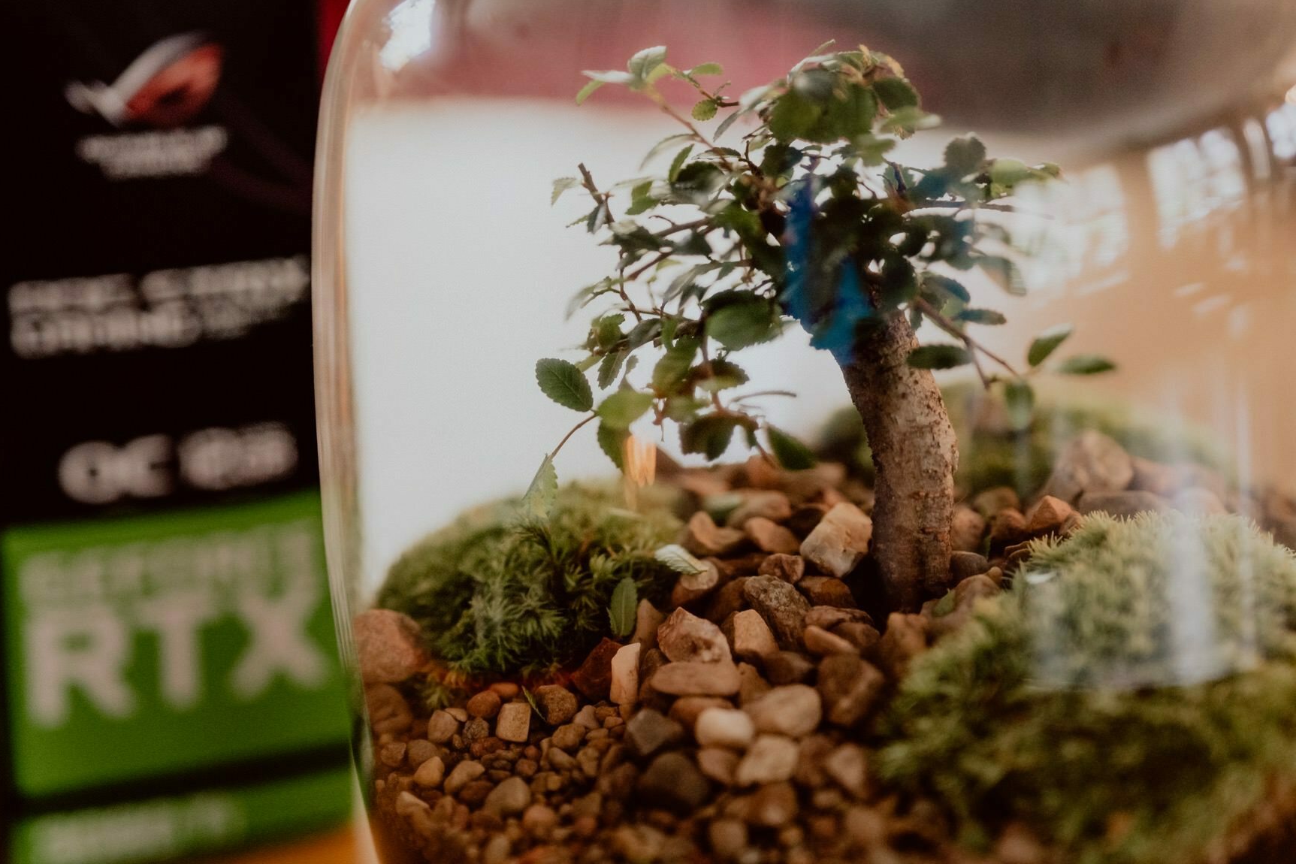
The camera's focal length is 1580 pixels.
I need the width of the green label on box at column 167, row 645. Report lengths in millimeters.
About 92 mm, judging by the image.
From this vantage point, how far off is the green label on box at column 167, row 645? Report lengths in millimeters.
443 mm.
For a two-finger grasp, how wide is the small bonsai tree? Report lengths in millimeters.
Best guess: 116 mm.
Say the depth of the small bonsai tree. Report lengths in millimeters.
Around 331 mm.
The pebble at column 1090, row 468, length end to end? Report lengths in millimeters.
I'd say 21 mm.
How far off is the pebble at column 1090, row 468 from whoever took this picture? Report lengths in millimeters.
It's 381 mm away.
Determine the distance from the pebble at column 1090, row 468 to the small brown stone at column 696, row 678. Report lengths in millimeters.
Estimated: 117 mm.
